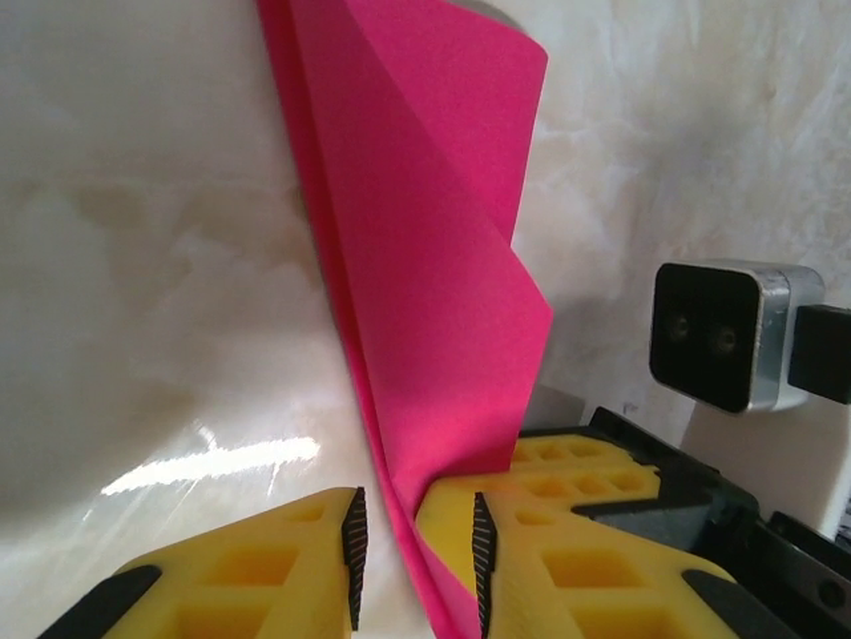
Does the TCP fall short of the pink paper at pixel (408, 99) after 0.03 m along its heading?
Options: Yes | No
Yes
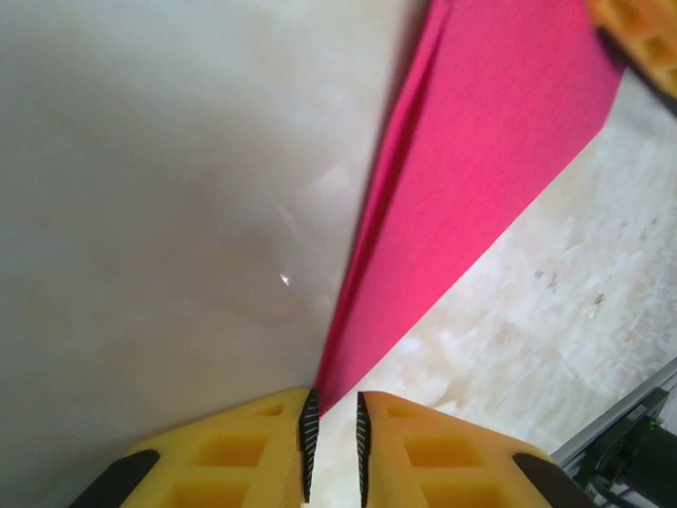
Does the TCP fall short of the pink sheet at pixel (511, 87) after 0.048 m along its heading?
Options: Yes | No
No
